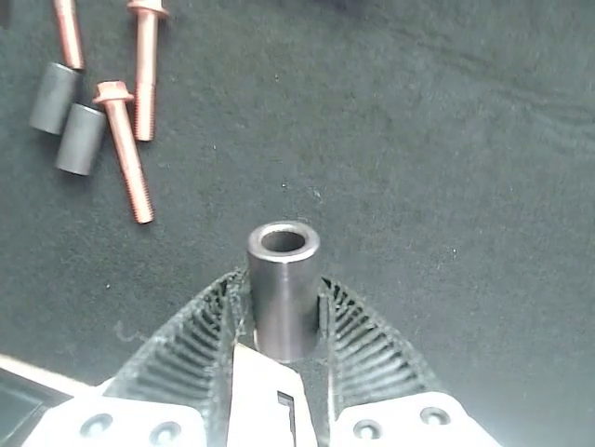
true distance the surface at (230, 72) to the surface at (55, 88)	9.3 centimetres
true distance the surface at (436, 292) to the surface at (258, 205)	12.6 centimetres
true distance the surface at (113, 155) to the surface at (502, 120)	23.8 centimetres
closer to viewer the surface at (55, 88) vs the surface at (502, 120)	the surface at (55, 88)
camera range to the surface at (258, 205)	25.5 centimetres
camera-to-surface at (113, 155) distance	24.3 centimetres
